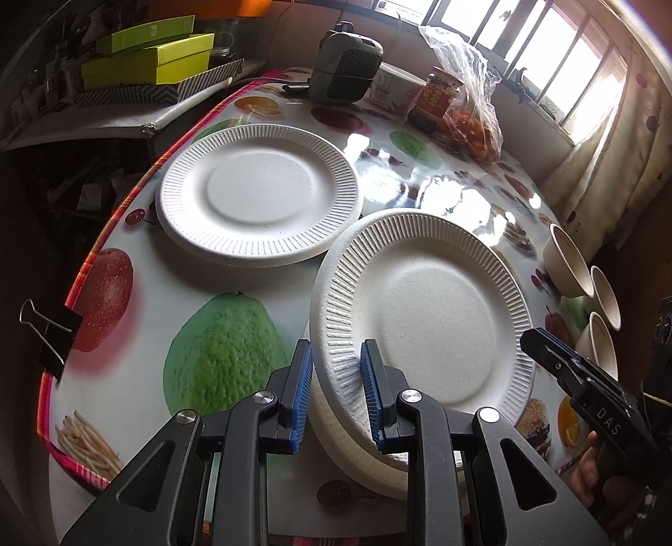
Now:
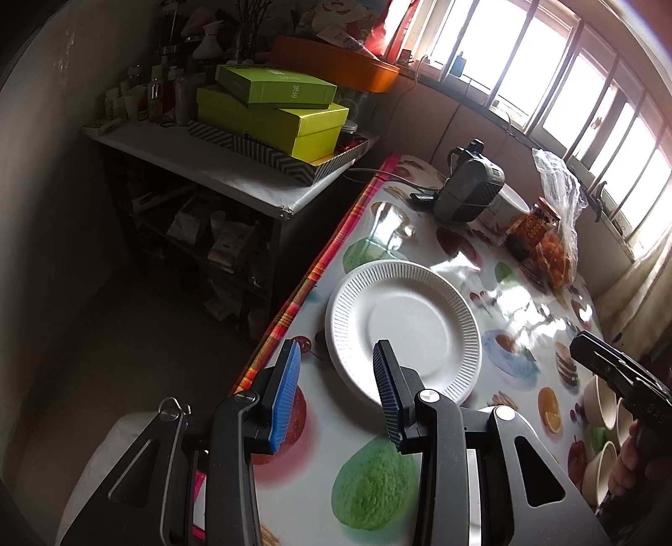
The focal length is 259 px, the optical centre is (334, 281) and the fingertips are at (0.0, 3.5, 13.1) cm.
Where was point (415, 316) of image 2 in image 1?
[270, 169]
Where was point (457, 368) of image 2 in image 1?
[326, 210]
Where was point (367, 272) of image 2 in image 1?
[209, 139]
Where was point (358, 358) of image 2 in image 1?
[192, 216]
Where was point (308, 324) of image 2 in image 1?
[145, 198]
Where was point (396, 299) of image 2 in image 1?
[246, 157]
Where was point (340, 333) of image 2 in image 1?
[171, 195]
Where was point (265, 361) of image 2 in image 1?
[103, 242]
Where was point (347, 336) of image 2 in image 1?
[180, 197]
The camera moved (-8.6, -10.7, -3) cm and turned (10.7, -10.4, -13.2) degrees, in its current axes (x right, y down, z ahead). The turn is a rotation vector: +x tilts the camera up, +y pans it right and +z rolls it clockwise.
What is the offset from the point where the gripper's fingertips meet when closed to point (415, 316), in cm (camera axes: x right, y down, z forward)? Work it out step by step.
Same point in image 1: (270, 169)
Lens distortion: too large to triangulate
Estimated depth ≈ 26.7 cm
Right of the camera ≈ 8.7 cm
Down from the camera ≈ 3.8 cm
Offset = (right, down, depth) - fingertips = (8.7, 3.8, 26.7) - (0.0, 3.5, 13.1) = (8.7, 0.3, 13.6) cm
Between the fingers? no
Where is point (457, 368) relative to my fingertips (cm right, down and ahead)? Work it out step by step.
Same point in image 1: (326, 210)
Lens distortion: too large to triangulate
Estimated depth ≈ 23.6 cm
Right of the camera ≈ 12.8 cm
Down from the camera ≈ 9.1 cm
Offset = (right, down, depth) - fingertips = (12.8, 9.1, 23.6) - (0.0, 3.5, 13.1) = (12.8, 5.6, 10.5) cm
Between the fingers? no
